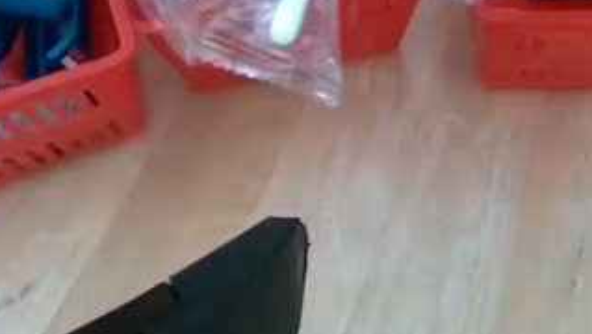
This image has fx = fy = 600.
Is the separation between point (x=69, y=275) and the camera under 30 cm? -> yes
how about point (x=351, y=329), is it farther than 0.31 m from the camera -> no
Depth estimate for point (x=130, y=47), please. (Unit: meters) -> Point (x=130, y=47) sits about 0.194 m away.
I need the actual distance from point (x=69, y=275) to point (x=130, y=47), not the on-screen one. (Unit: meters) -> The distance is about 0.084 m.
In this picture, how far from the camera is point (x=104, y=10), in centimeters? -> Approximately 25.4 cm.
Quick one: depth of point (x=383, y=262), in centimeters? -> It's about 21.4 cm away.
